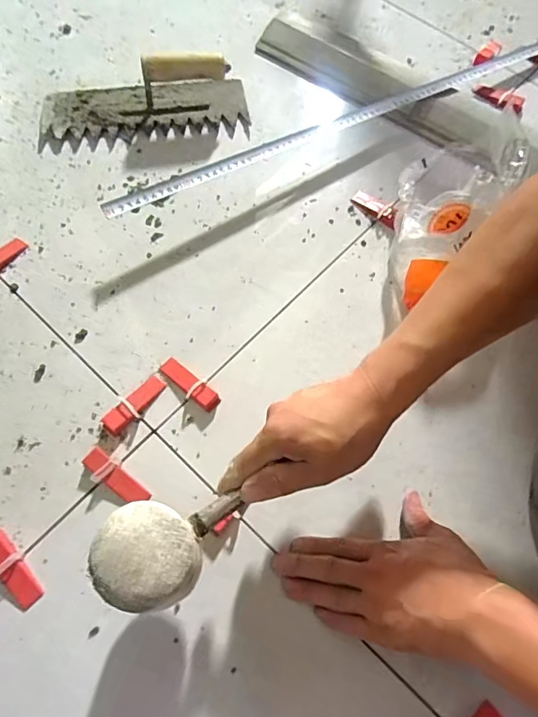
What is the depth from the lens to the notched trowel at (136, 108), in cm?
60.7
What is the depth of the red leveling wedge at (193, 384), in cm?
48.1
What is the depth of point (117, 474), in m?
0.433
